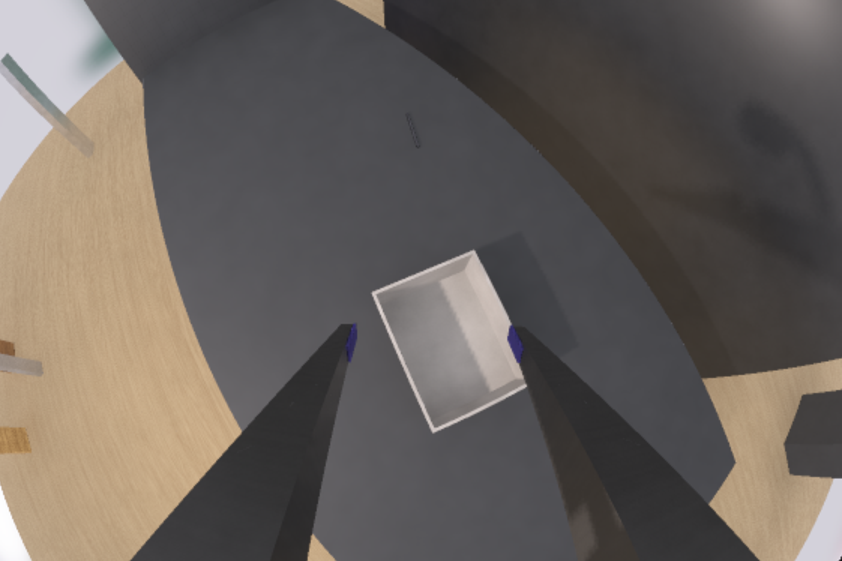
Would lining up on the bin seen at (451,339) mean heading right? yes
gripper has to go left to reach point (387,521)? yes
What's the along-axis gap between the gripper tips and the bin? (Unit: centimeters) approximately 16.9 cm
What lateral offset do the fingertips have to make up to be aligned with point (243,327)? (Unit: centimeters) left: 20.6 cm
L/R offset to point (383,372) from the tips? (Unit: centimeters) left: 3.9 cm
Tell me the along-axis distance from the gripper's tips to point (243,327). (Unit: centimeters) approximately 17.4 cm
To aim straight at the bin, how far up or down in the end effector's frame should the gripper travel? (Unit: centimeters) down: 11.8 cm
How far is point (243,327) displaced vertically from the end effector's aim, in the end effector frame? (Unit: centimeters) down: 11.4 cm
